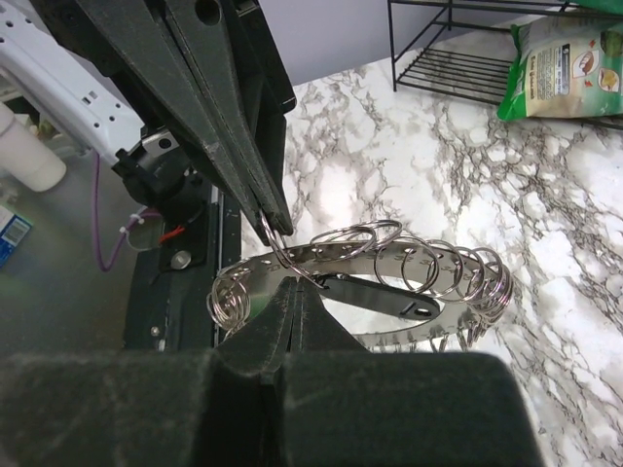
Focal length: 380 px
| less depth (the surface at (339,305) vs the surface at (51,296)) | surface at (339,305) |
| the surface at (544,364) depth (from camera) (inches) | 14 |
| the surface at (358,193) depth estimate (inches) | 21 |
